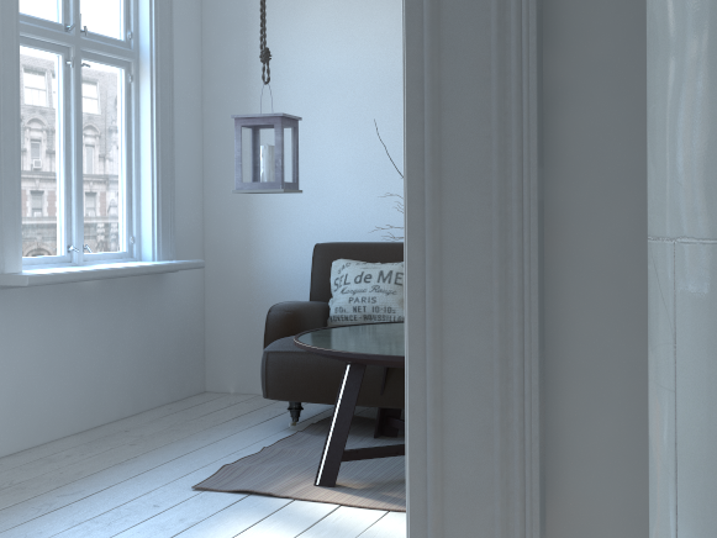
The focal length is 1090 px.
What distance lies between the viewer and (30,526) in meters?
3.45

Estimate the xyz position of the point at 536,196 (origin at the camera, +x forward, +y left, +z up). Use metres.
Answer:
(1.36, -0.22, 0.09)

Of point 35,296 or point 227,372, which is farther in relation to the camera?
point 227,372

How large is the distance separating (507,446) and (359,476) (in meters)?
2.75

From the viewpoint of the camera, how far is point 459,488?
1.42 m

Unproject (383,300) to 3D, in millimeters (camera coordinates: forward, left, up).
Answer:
(5173, -116, -147)

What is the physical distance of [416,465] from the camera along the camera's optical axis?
144cm

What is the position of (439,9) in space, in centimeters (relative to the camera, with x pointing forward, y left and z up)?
(140, -10, 33)

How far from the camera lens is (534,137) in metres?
1.36

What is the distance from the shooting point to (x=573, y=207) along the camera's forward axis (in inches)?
55.3

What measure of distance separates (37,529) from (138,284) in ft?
7.01

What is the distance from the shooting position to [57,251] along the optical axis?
4.91 m

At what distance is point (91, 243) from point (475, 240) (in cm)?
402

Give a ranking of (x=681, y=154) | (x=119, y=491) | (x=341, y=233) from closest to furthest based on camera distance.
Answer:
(x=681, y=154), (x=119, y=491), (x=341, y=233)

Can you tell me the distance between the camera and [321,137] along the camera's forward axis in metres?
5.78

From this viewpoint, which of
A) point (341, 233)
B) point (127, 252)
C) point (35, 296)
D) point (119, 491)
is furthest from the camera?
point (341, 233)

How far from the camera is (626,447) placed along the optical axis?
4.58 feet

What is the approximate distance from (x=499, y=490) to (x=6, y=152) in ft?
11.2

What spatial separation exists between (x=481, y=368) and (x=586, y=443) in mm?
166

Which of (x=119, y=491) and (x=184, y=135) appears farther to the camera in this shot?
(x=184, y=135)

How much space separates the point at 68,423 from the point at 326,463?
150cm

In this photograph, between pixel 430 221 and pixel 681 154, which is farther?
pixel 430 221

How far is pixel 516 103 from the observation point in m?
1.36
